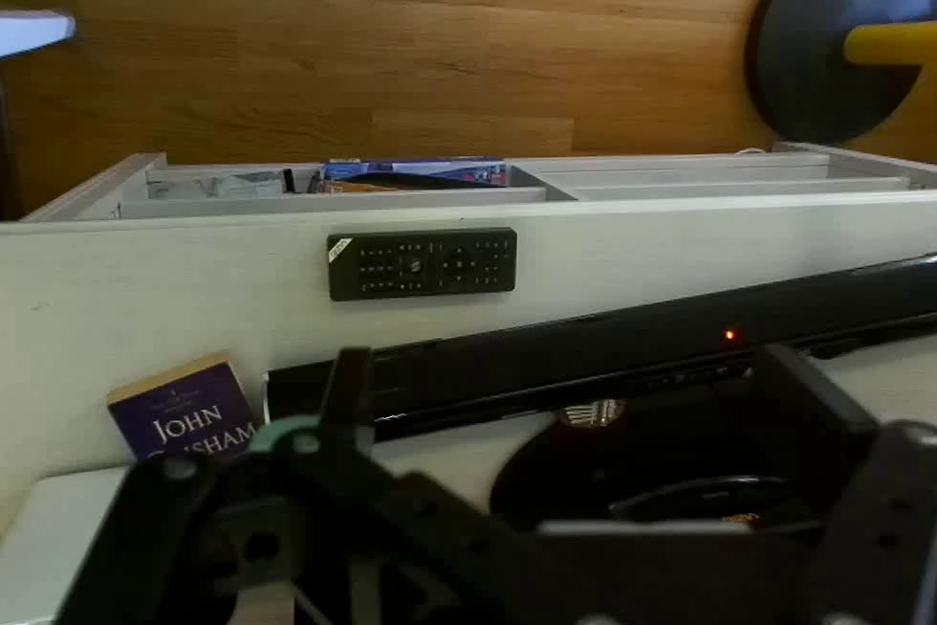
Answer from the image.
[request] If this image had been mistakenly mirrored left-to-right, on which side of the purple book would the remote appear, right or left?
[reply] Left
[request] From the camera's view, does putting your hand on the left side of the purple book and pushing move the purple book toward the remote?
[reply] Yes
